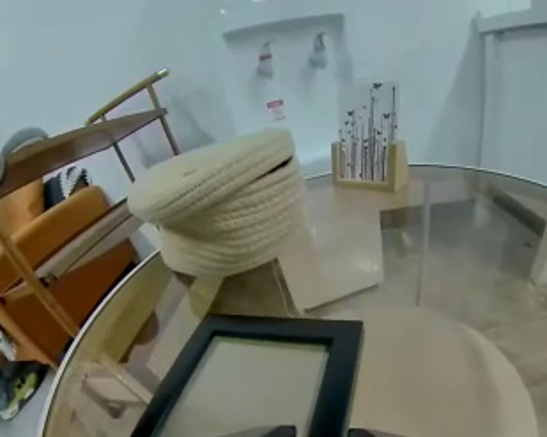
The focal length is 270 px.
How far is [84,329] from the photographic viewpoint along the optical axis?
245 millimetres

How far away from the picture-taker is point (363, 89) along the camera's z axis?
338 mm

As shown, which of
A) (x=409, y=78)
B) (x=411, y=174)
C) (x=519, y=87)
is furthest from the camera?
(x=409, y=78)

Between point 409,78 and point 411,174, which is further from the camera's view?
point 409,78

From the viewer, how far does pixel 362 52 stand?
33.57 inches

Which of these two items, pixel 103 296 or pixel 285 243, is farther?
pixel 103 296

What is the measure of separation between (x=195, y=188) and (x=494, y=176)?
0.386 meters

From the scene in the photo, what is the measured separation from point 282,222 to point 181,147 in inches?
38.63

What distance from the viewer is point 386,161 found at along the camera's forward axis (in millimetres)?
331

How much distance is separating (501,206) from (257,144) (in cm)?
34.5

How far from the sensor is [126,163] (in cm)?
105.3

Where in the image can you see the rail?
(317, 423)

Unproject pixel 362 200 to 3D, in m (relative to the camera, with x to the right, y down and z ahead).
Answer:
(0.122, -0.028, 0.370)

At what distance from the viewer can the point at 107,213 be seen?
2.969ft

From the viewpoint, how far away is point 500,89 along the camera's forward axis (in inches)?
28.32

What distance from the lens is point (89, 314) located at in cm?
94.9

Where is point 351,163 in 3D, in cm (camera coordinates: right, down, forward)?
(10.6, -7.9, 37.2)

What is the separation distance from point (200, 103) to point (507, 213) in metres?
1.010
